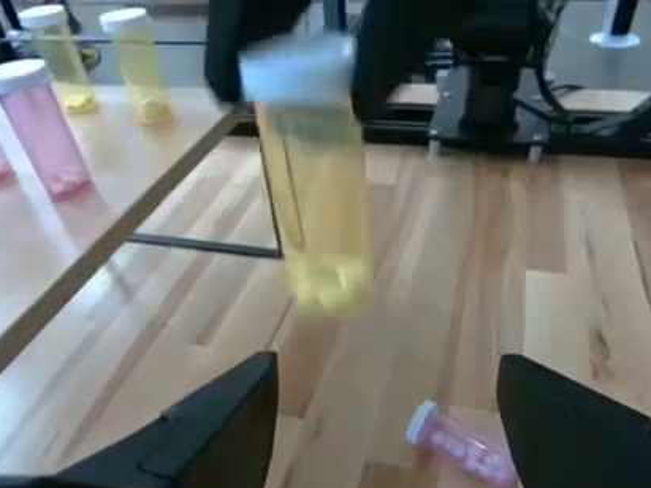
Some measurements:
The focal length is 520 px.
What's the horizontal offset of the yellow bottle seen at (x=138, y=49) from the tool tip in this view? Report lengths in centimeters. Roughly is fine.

14 cm to the left, more or less.

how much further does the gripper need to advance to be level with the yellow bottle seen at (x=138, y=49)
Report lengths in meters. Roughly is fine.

The yellow bottle seen at (x=138, y=49): 0.23 m.

